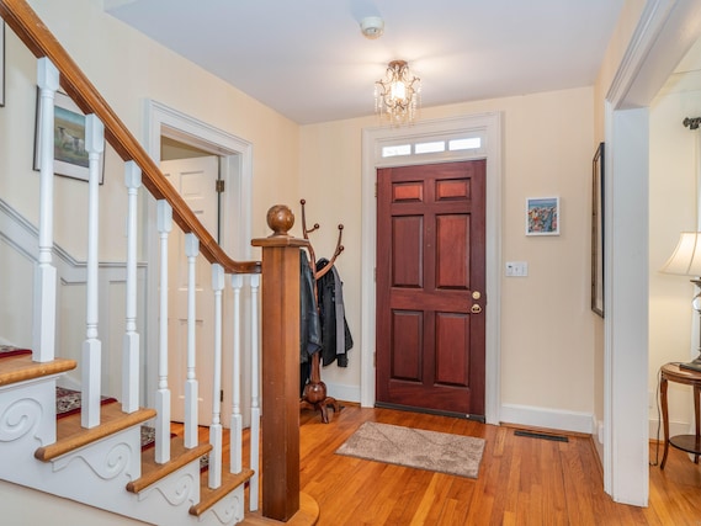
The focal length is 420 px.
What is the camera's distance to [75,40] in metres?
1.97

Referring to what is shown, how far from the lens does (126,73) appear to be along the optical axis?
2223 millimetres

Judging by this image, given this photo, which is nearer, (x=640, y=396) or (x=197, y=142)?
(x=640, y=396)

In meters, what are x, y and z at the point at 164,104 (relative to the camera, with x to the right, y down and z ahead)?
(-1.08, -0.92, 2.43)

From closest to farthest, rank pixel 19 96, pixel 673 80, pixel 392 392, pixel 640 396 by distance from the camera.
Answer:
pixel 19 96, pixel 640 396, pixel 673 80, pixel 392 392

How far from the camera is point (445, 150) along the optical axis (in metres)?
3.38

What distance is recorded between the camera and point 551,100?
3.09m

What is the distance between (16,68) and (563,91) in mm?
3238

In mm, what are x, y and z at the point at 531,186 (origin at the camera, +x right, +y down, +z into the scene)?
(1341, -566, 3147)

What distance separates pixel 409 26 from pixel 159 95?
4.75ft

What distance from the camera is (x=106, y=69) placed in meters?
2.12

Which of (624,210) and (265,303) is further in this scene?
(624,210)

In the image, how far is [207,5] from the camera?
205 centimetres

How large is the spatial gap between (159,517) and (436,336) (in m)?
2.45

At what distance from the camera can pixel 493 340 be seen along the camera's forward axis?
3220 mm

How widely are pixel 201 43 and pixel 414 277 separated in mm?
2216

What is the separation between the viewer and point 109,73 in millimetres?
2134

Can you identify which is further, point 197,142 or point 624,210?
point 197,142

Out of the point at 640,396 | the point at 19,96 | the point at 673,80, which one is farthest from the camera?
the point at 673,80

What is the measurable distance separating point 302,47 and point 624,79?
1667 millimetres

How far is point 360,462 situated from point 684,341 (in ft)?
7.42

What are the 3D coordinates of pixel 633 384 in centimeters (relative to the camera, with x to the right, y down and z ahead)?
(141, 61, 212)

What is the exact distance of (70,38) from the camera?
6.39 ft
